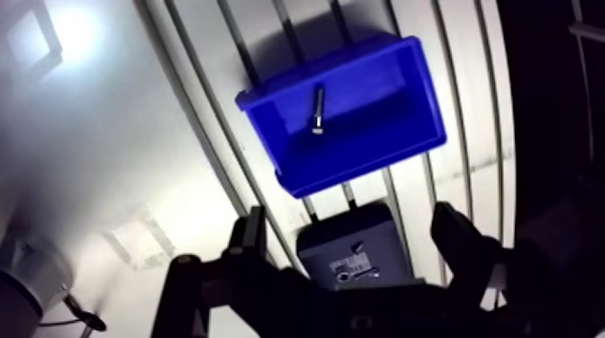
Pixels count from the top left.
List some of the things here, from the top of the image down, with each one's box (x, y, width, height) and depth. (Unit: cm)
1. blue plastic bin: [236, 34, 211, 164], 34.7 cm
2. metal bolt: [312, 86, 13, 49], 33.9 cm
3. dark gray box: [297, 202, 117, 88], 43.5 cm

